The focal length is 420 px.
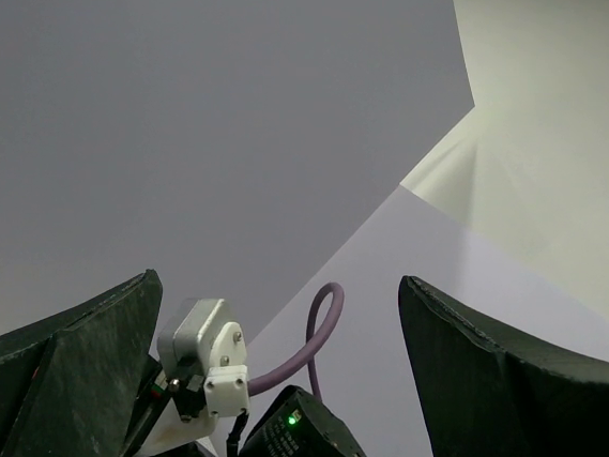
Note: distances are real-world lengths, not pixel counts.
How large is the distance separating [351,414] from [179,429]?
882mm

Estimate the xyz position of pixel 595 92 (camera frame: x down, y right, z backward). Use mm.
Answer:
(-406, 869, -1262)

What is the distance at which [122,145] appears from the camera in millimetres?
734

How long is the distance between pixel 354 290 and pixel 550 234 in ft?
1.719

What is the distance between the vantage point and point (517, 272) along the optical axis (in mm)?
1035

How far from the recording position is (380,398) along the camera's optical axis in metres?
0.984

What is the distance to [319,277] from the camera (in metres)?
1.241

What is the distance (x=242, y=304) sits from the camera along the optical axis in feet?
3.677

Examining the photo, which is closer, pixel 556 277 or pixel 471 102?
pixel 556 277

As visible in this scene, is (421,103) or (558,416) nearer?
(558,416)

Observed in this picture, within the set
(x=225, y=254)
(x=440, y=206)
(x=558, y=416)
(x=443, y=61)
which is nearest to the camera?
(x=558, y=416)

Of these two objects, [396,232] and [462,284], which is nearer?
[462,284]

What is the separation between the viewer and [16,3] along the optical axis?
55.8 cm

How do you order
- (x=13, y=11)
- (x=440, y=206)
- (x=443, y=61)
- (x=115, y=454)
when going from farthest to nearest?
1. (x=440, y=206)
2. (x=443, y=61)
3. (x=13, y=11)
4. (x=115, y=454)

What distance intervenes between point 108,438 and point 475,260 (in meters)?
1.099

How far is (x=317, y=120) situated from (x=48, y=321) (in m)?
0.906

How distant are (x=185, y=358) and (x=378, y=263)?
101.4cm

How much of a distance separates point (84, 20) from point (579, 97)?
4.389 ft

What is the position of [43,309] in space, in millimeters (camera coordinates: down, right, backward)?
(160, -513, -802)

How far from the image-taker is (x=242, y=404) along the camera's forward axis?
0.190m

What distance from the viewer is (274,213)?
3.360 ft

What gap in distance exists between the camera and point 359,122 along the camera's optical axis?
103.4 centimetres

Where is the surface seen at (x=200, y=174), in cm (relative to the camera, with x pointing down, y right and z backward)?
(-11.0, -21.3, -85.5)
